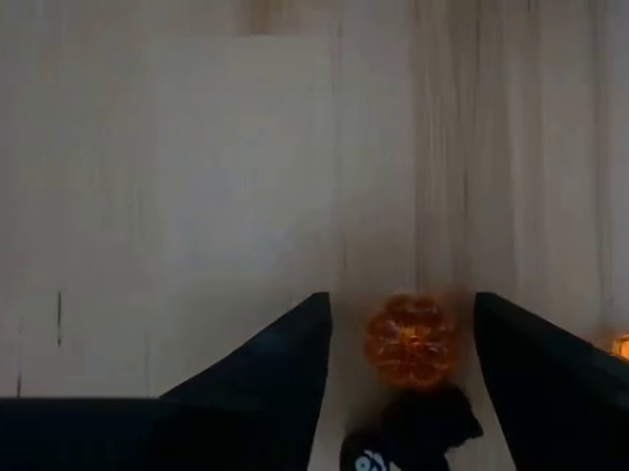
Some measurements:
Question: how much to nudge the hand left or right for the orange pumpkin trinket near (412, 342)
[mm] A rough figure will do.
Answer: Should be 1 mm right.

